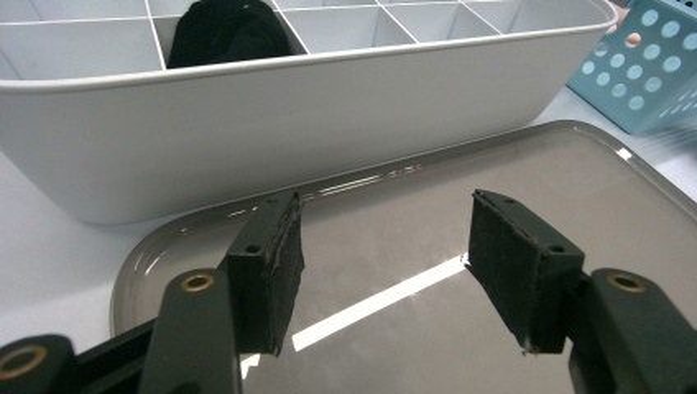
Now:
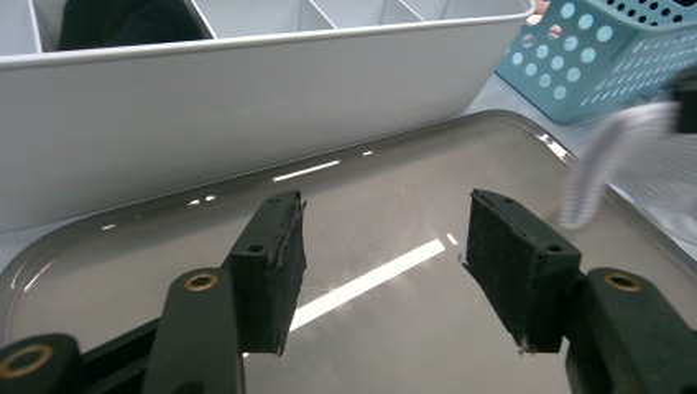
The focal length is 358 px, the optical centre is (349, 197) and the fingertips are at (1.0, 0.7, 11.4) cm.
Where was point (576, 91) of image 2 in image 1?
[655, 101]
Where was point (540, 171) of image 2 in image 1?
[608, 183]
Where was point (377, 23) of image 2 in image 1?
[445, 38]
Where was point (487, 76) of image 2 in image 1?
[558, 87]
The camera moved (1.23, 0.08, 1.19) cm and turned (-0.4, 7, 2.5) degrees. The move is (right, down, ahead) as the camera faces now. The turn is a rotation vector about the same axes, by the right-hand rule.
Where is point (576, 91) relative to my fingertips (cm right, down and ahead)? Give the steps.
Same point in image 1: (655, 101)
Lens distortion: small
With the camera's turn undone = (655, 101) rotated by (0.4, -7, -2.5) degrees = (583, 96)
Shift in x = 583 − 576 = 7 px, too small to triangulate
Depth by eye ≈ 25.7 cm
Right of the camera ≈ 16.5 cm
Down from the camera ≈ -7.7 cm
From the fingertips = (right, down, depth) − fingertips = (16.5, -7.7, 25.7) − (1.0, 0.7, 11.4) = (15.5, -8.4, 14.3) cm
Would closing now pinch that exact spot? no
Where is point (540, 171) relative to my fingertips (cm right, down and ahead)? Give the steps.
Same point in image 1: (608, 183)
Lens distortion: small
With the camera's turn undone = (608, 183) rotated by (0.4, -7, -2.5) degrees = (546, 172)
Shift in x = 546 − 540 = 6 px, too small to triangulate
Depth by eye ≈ 23.5 cm
Right of the camera = (x − centre x) × depth / focal length = (540 − 349) × 23.5 / 358 = 12.5 cm
Down from the camera = (y − centre y) × depth / focal length = (171 − 197) × 23.5 / 358 = -1.7 cm
From the fingertips = (right, down, depth) − fingertips = (12.5, -1.7, 23.5) − (1.0, 0.7, 11.4) = (11.5, -2.4, 12.1) cm
Would closing now pinch that exact spot? no
